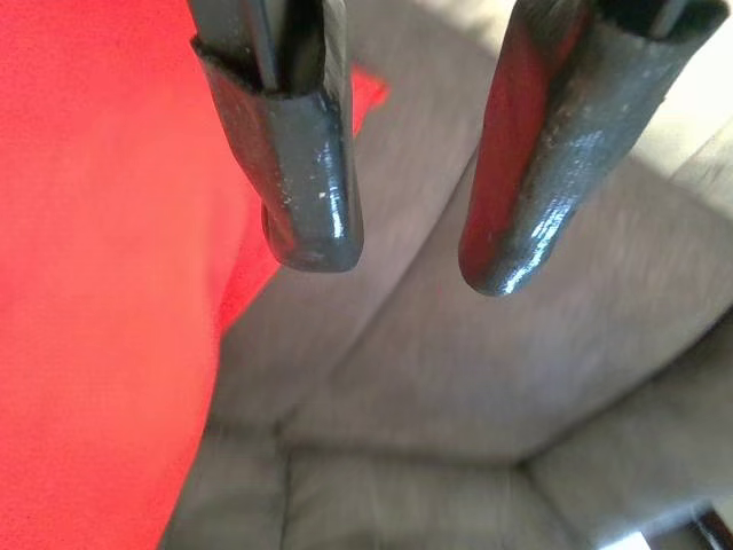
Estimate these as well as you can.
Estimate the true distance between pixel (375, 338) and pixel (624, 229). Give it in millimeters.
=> Estimated: 302 mm.
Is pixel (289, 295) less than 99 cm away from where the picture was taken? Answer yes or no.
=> yes
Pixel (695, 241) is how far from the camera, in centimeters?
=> Pixel (695, 241) sits about 52.9 cm away.
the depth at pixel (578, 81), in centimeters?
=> Roughly 5.8 cm.
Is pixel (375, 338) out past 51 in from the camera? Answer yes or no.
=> no
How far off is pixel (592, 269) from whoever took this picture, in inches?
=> Roughly 19.7 in.
